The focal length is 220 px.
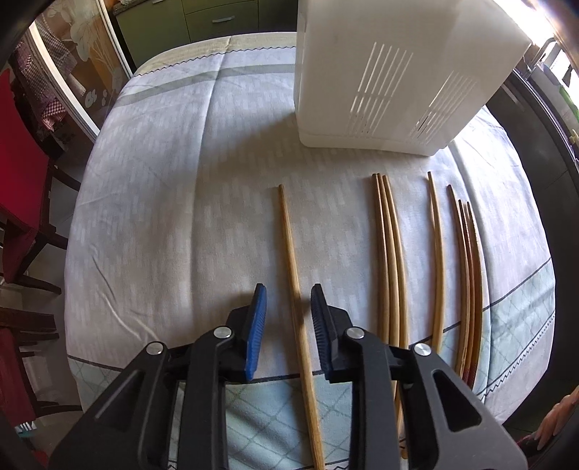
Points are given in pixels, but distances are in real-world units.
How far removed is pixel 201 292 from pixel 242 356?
2.70 inches

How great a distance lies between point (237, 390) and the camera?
109 mm

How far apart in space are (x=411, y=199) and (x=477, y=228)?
0.08 metres

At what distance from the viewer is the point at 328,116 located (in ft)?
0.42

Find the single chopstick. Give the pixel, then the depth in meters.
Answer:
(290, 260), 0.134 meters

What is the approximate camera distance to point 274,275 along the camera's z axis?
133 millimetres

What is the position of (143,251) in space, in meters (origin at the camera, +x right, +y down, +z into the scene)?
(-0.101, 0.010, 0.133)

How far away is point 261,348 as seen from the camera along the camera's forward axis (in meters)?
0.12

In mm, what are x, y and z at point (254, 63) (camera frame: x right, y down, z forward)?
(-38, -203, 200)

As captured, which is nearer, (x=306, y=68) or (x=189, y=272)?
(x=306, y=68)

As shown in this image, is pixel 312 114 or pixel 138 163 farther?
pixel 138 163

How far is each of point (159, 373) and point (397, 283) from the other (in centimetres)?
13.7

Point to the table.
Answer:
(163, 181)

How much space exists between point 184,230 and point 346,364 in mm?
125

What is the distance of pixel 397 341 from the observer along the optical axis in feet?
0.39

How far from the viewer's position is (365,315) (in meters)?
0.13

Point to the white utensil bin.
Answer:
(380,72)

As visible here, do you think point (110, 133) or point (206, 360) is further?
point (110, 133)

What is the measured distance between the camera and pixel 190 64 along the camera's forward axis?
7.96 inches

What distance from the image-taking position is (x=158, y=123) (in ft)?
0.55
